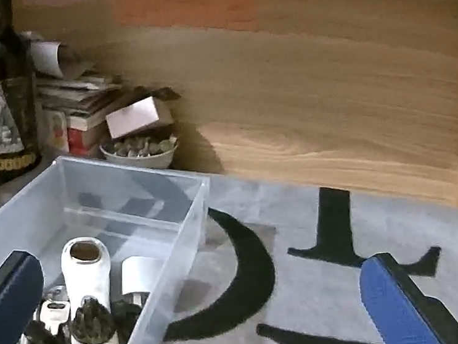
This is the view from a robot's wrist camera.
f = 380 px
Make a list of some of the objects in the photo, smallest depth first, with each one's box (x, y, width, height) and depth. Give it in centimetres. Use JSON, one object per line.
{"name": "small white box", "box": [106, 96, 67, 43], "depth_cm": 48.9}
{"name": "white bowl", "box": [100, 146, 78, 23], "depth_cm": 50.0}

